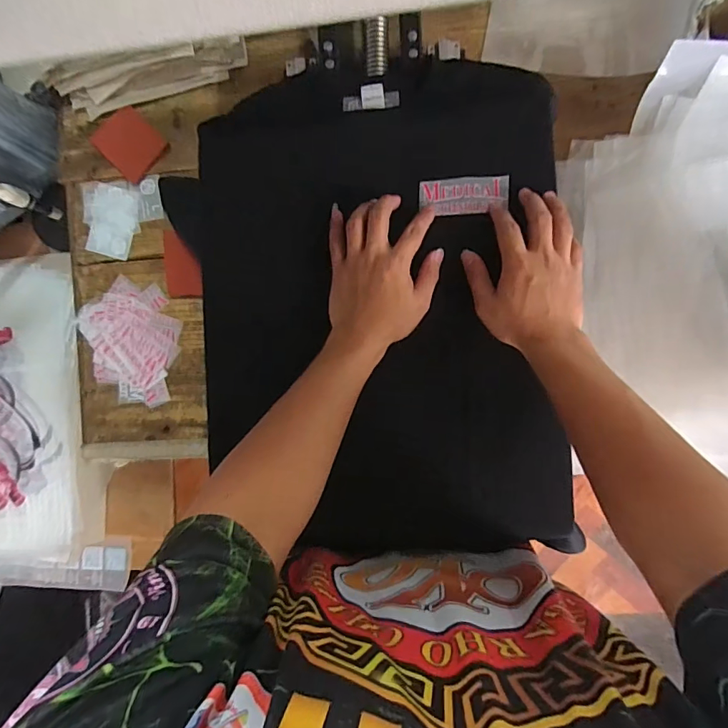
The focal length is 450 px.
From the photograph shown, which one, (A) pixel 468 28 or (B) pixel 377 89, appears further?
(A) pixel 468 28

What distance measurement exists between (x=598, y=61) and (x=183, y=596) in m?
0.743

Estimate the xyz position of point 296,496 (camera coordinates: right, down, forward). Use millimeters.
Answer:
(-54, 107, 360)

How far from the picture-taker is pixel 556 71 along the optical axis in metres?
0.604

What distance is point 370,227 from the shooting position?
0.448 metres

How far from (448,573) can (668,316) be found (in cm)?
39.0

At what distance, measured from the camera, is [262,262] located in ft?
1.831

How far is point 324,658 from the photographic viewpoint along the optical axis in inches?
9.51

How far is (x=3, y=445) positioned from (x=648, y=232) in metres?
1.026

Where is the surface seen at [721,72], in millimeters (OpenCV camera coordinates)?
(373, -304, 467)

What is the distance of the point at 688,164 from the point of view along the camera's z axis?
0.502 meters

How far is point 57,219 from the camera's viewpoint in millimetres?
750

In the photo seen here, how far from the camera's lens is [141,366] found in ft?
2.136

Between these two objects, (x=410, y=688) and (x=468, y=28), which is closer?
(x=410, y=688)

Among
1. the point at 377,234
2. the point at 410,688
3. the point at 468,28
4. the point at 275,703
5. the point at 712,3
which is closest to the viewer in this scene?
the point at 275,703

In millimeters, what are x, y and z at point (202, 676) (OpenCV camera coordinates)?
(-80, 156, 222)

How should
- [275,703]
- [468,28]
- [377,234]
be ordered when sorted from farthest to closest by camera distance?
[468,28]
[377,234]
[275,703]

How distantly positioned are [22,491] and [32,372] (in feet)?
0.685

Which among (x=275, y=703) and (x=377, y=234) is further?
(x=377, y=234)

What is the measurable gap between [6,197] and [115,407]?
0.343 metres

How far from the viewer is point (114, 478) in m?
0.756

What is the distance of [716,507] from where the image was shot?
11.44 inches

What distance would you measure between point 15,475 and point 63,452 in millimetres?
100
